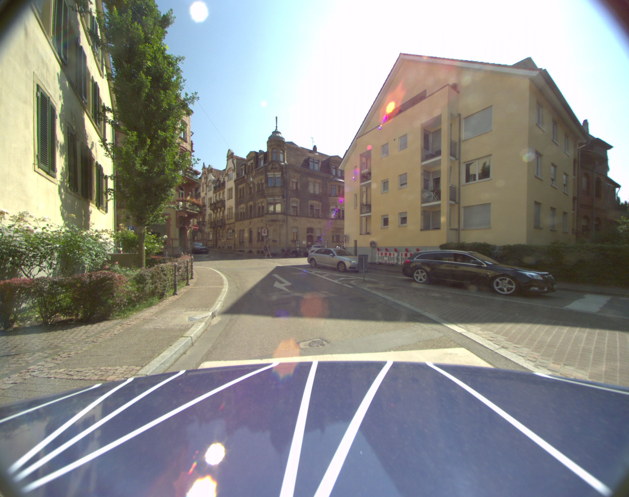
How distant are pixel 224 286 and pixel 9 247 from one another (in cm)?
541

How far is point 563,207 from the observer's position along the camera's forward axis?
51.0ft

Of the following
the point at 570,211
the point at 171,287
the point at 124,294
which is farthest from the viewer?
the point at 570,211

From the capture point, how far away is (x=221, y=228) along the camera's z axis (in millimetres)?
40883

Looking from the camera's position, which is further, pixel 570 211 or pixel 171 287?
pixel 570 211

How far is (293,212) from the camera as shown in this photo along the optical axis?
3021 cm

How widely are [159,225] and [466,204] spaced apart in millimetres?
16532

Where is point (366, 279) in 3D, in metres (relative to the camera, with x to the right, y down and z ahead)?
(2.63, 1.46, 11.40)

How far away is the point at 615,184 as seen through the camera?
2128cm

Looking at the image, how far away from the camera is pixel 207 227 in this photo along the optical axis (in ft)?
152

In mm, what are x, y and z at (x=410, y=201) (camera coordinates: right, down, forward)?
(6598, -3472, 15377)

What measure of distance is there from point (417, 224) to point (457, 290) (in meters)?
7.38

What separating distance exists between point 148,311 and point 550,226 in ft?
68.9

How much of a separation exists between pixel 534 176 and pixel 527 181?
1160mm

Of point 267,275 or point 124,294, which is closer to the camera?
point 124,294

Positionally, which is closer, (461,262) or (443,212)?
(461,262)

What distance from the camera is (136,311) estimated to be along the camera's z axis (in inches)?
193

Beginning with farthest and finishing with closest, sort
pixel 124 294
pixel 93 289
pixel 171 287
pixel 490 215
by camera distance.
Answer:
pixel 490 215
pixel 171 287
pixel 124 294
pixel 93 289

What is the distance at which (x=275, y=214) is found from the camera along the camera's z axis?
2812 cm

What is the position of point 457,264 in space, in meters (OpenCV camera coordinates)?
(5.47, 0.54, 8.53)

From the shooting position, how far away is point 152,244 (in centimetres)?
1045

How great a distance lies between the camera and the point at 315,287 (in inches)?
349

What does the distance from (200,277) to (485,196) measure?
16.2 metres
